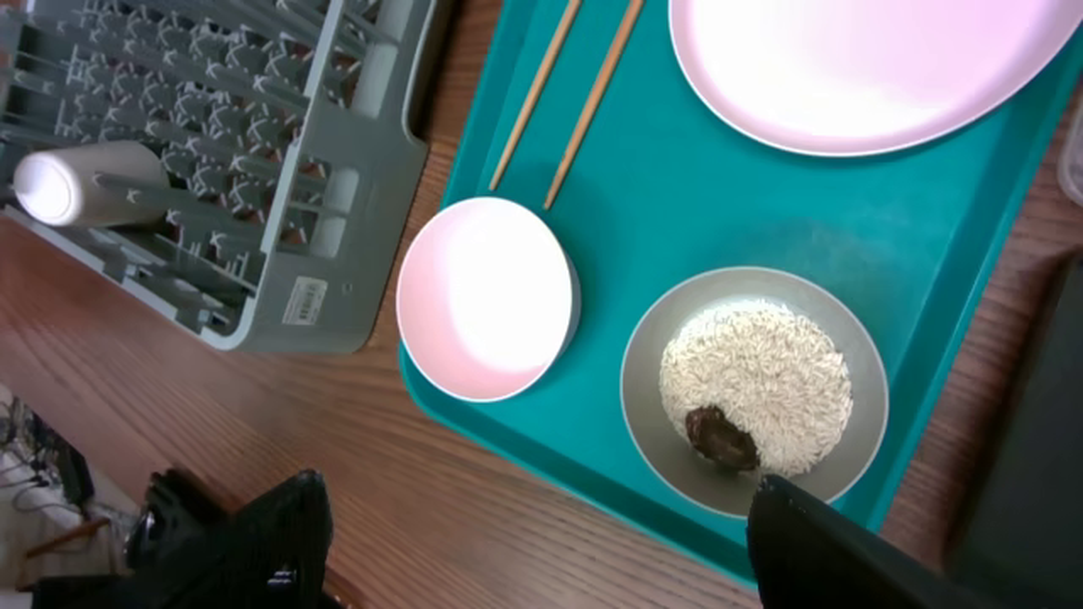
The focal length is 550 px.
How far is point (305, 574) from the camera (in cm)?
8.6
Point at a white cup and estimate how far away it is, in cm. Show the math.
Position in the image: (61, 197)
Opposite edges: (88, 146), (94, 226)
Size in pixels = sqrt((94 - 88)**2 + (226 - 146)**2) = 80 px
True size ~ 6.4 cm
Depth = focal length * true size / size in pixels = 550 * 6.4 / 80 = 44.0 cm
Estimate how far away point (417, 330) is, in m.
0.350
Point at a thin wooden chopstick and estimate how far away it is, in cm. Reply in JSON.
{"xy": [603, 78], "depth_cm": 33.9}
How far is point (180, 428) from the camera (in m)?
0.515
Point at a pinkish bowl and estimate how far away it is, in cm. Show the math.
Position in the image: (486, 303)
Opposite edges: (417, 366), (550, 233)
Size in pixels = sqrt((550 - 417)**2 + (366 - 233)**2) = 188 px
True size ~ 11.6 cm
Depth = focal length * true size / size in pixels = 550 * 11.6 / 188 = 33.9 cm
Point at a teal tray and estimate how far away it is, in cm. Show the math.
Position in the image: (686, 202)
Opposite edges: (537, 112), (964, 336)
Size in pixels = sqrt((964 - 537)**2 + (336 - 112)**2) = 482 px
True size ~ 26.6 cm
Depth = focal length * true size / size in pixels = 550 * 26.6 / 482 = 30.4 cm
